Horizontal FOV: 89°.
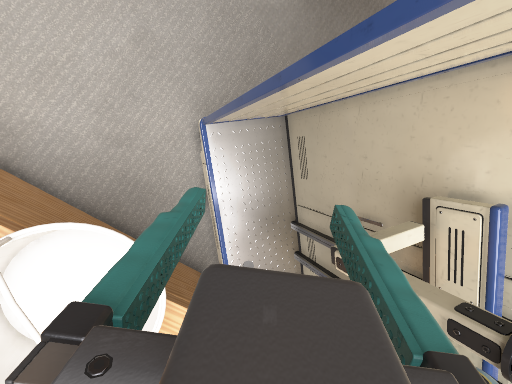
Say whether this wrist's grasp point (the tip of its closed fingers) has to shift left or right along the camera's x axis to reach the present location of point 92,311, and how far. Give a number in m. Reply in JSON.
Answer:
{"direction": "left", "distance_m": 0.052}

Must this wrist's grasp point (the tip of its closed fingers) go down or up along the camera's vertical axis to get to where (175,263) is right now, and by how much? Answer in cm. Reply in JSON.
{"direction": "down", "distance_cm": 2.1}

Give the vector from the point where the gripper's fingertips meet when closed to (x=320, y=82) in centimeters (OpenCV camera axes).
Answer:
(9.6, -18.7, 25.4)

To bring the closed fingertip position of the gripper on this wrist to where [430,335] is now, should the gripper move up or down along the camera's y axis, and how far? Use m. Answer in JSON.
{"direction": "down", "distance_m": 0.032}

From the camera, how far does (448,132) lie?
19.35 inches

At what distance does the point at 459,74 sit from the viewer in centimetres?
45.8

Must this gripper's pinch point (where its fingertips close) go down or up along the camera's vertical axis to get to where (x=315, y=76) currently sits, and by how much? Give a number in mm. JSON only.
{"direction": "up", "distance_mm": 173}

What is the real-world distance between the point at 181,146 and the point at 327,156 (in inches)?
23.14

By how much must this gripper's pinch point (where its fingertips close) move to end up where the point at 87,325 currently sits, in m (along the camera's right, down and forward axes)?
(-0.051, 0.024, -0.102)

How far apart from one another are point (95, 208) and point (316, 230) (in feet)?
2.74

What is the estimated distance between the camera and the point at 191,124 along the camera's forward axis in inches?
42.36

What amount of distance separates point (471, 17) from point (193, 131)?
38.42 inches

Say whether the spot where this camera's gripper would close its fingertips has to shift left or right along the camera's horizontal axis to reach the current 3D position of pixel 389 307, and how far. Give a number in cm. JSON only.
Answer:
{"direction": "right", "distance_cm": 3.7}

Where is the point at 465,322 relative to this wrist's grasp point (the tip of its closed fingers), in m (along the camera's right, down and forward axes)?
(0.191, 0.113, 0.080)

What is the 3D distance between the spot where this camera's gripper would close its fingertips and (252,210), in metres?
0.89

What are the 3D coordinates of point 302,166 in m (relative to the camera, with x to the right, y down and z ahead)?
(0.175, -0.096, 0.986)

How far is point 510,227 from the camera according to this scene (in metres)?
0.43

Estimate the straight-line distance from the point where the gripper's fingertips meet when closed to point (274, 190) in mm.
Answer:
917

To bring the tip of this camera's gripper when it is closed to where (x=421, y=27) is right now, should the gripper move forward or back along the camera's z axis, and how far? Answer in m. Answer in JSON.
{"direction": "forward", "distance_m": 0.056}

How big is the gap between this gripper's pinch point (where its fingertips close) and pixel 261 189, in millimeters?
892
